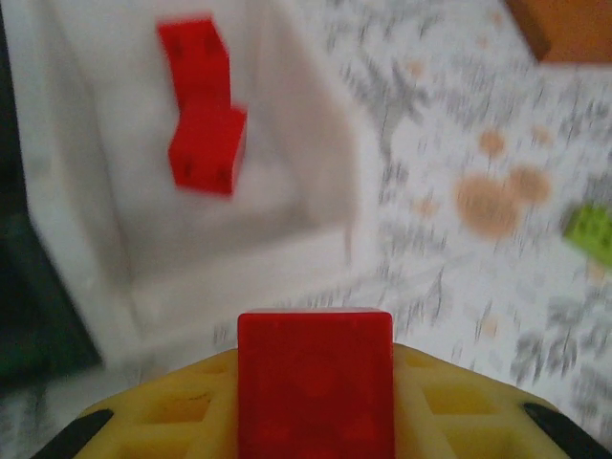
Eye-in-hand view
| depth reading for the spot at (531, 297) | 22 cm. |
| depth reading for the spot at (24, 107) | 12 cm. |
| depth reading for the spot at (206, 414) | 6 cm. |
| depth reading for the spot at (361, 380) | 7 cm. |
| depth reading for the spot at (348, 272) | 17 cm. |
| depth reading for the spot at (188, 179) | 20 cm. |
